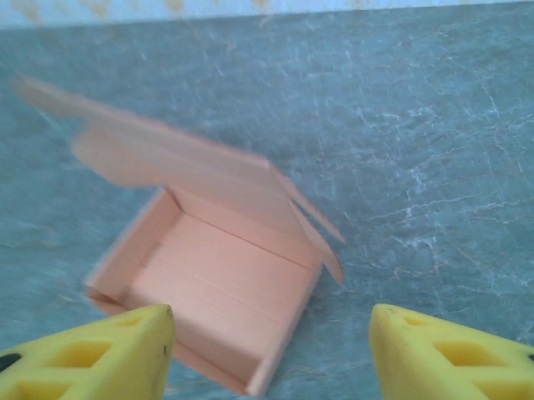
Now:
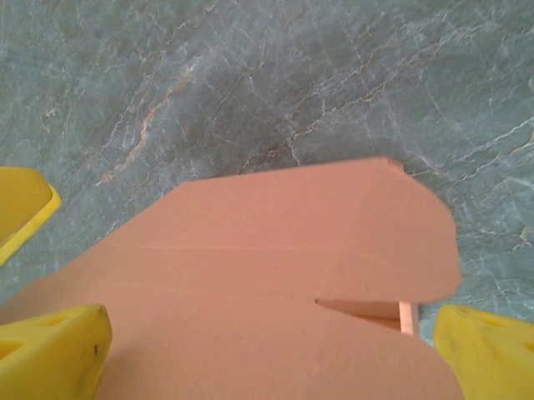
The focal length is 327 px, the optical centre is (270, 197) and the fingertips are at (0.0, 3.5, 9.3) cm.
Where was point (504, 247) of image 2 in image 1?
[384, 277]
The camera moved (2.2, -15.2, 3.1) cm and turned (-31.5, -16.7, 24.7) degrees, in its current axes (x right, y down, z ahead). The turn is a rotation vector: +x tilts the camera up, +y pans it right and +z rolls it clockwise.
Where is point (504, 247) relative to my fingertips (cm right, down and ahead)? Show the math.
Same point in image 1: (384, 277)
Lens distortion: small
Corrected for the turn = (384, 277) rotated by (31.5, 16.7, -24.7) degrees = (505, -2)
Shift in y = -2 - 247 = -249 px
Pixels from centre = -2 - 197 = -199 px
Depth = (focal length · move down - pixels from centre · move ahead) / shift = (327 · (-15.2) - (-199) · 3.1) / (-249) = (-4970.4 - (-616.9)) / (-249) = -4353.5 / (-249) = 17.5 cm
Right of the camera ≈ 12.7 cm
Down from the camera ≈ 2.7 cm
Offset = (right, down, depth) - fingertips = (12.7, 2.7, 17.5) - (0.0, 3.5, 9.3) = (12.7, -0.8, 8.2) cm
Would closing now pinch that exact spot? no
